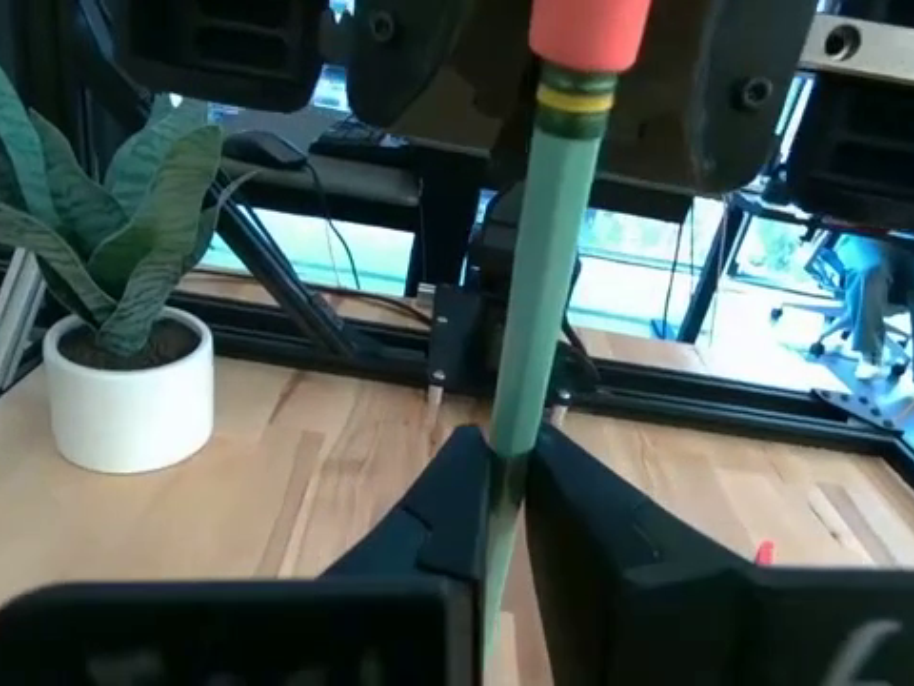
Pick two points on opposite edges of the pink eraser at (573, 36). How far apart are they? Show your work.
Real span ≈ 1.2 cm
Endpoints: (530, 36), (642, 36)
Apparent span = 642 - 530 = 112 px
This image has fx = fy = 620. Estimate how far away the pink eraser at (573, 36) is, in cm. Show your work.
Distance from the camera = focal length · real span / apparent span = 620 · 1.2 / 112 = 6.6 cm
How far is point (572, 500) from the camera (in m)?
0.07
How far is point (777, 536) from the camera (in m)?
0.44
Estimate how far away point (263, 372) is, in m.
0.51
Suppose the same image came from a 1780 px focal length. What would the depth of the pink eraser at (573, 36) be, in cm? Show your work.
Distance from the camera = focal length · real span / apparent span = 1780 · 1.2 / 112 = 19.1 cm
